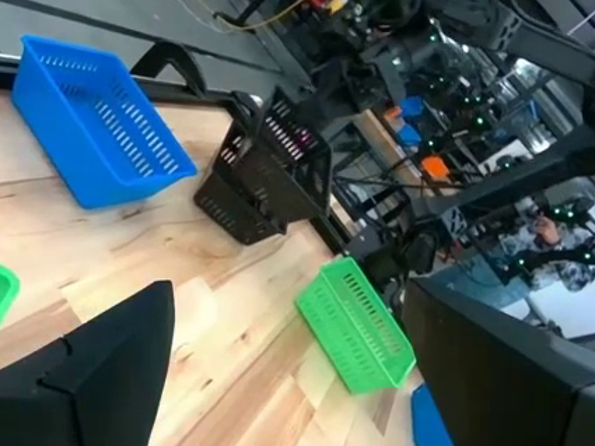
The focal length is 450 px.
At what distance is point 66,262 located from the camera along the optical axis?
0.321 metres

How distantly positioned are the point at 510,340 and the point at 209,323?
0.360 m

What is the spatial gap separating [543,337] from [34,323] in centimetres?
28.9

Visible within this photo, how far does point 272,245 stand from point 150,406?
1.674 feet

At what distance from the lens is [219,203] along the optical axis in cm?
49.4

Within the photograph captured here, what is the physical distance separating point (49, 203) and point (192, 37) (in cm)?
362.8

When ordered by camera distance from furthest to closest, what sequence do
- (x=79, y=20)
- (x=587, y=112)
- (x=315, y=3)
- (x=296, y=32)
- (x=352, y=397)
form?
(x=296, y=32)
(x=315, y=3)
(x=79, y=20)
(x=587, y=112)
(x=352, y=397)

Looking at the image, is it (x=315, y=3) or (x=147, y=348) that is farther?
(x=315, y=3)

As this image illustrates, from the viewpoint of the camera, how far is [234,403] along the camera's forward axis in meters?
0.374

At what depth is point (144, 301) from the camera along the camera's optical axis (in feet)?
0.290

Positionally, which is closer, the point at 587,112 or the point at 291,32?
the point at 587,112

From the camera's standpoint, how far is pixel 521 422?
7.2cm

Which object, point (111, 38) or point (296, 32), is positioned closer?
point (111, 38)

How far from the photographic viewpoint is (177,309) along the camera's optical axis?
38.5 cm

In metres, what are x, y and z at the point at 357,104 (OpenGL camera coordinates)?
(0.070, 0.142, -0.551)

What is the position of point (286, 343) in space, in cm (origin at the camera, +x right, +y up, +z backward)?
(-1.4, -12.9, -48.8)

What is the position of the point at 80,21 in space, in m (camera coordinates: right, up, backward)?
(-1.186, 1.102, -2.342)

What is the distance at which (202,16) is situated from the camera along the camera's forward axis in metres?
4.118

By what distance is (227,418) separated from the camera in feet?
1.176

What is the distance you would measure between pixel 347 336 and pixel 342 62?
0.324 meters

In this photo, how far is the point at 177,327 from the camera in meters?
0.373

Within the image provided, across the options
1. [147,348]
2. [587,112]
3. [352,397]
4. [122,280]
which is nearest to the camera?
[147,348]

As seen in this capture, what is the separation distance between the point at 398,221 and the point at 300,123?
0.905ft
